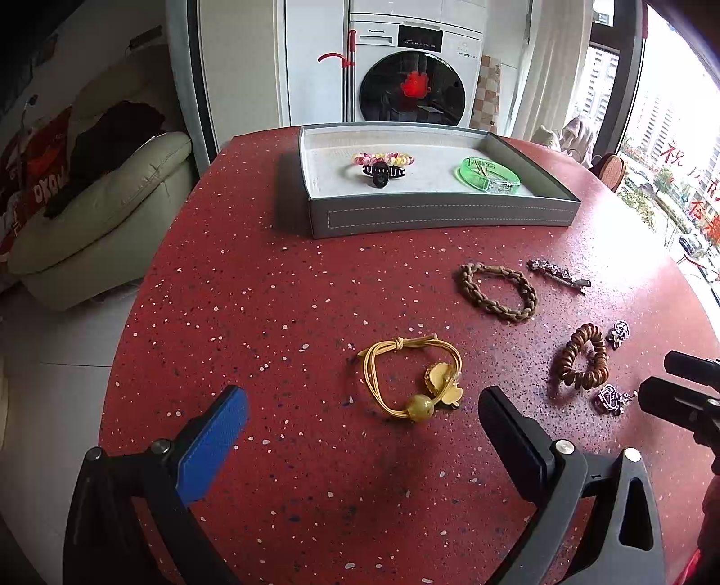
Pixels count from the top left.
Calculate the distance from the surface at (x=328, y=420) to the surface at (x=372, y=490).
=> 1.6 inches
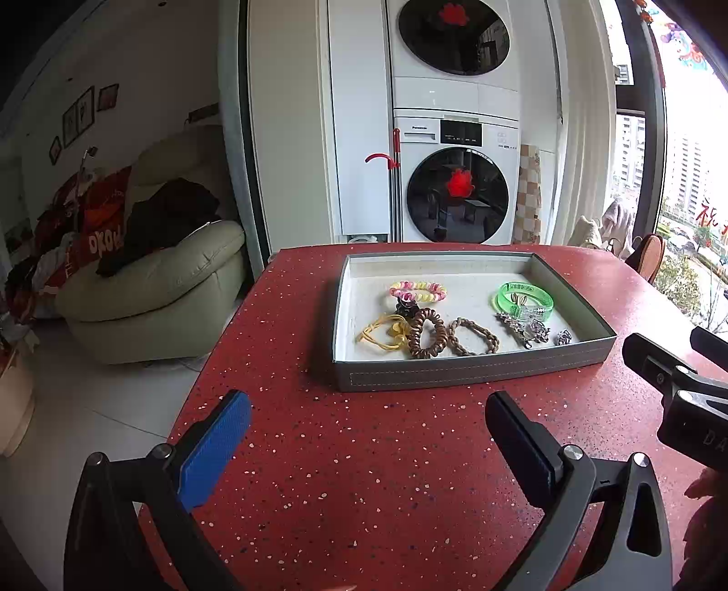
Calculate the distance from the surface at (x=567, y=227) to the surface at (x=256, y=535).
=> 57.9 inches
